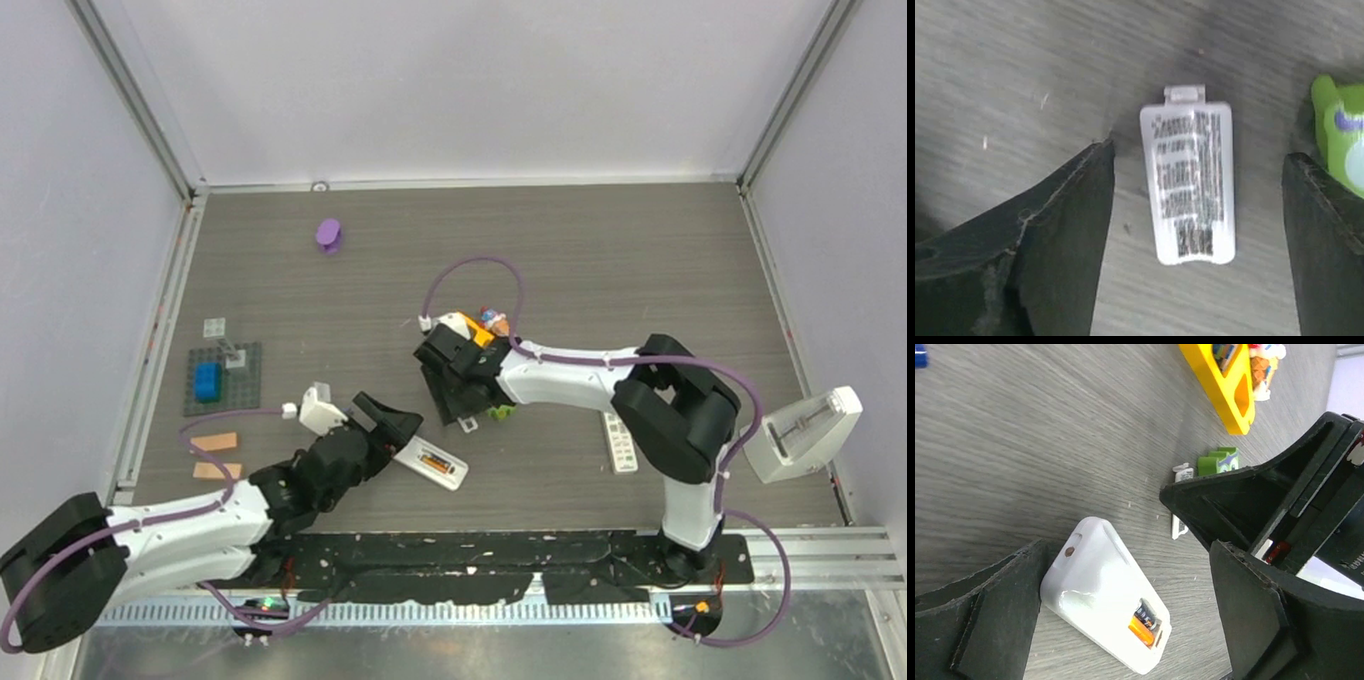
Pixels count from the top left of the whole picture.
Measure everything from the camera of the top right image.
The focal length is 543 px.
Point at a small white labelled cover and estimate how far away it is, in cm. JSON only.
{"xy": [1186, 185], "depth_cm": 15.4}
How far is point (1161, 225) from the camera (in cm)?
15.9
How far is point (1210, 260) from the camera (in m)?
0.168
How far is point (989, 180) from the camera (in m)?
0.158
